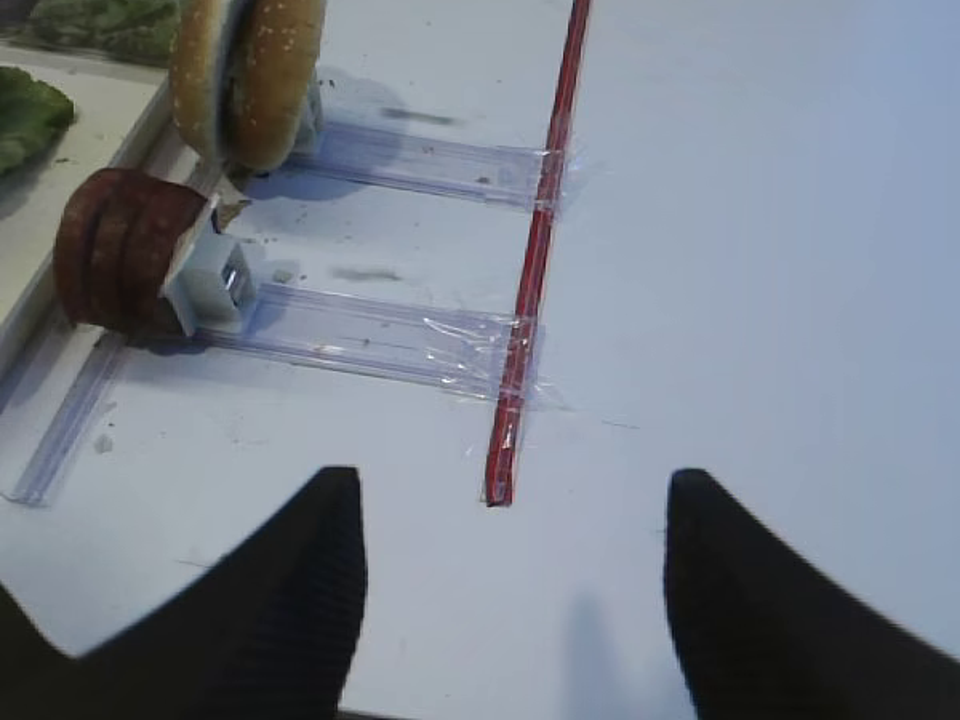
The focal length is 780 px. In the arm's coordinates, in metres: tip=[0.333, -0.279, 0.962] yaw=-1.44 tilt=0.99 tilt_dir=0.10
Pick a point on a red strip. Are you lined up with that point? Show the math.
Red strip: pixel (500, 484)
Where the gripper would land if it went straight down: (488, 708)
Error right in the image ≈ 0.003 m
Error up in the image ≈ 0.078 m
Image right, in the arm's axes = (cos(yaw), sin(yaw)) = (cos(-1.44), sin(-1.44)) = (0.130, -0.991)
Image up, in the arm's axes = (-sin(yaw), cos(yaw)) = (0.991, 0.130)
Move = error right · image right + error up · image up = 0.003 · (0.130, -0.991) + 0.078 · (0.991, 0.130) = (0.078, 0.007) m
New position = tip + move = (0.333, -0.279) + (0.078, 0.007) = (0.411, -0.272) m
Distance to move = √(0.078² + 0.007²) = 0.078 m
Lined up (within 0.02 m)? 0.078 ≥ 0.02, so no
